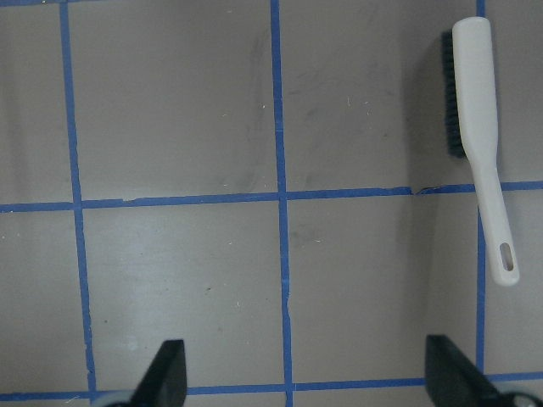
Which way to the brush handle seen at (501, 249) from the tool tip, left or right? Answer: Right
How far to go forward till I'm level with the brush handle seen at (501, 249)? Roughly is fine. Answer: 239 mm
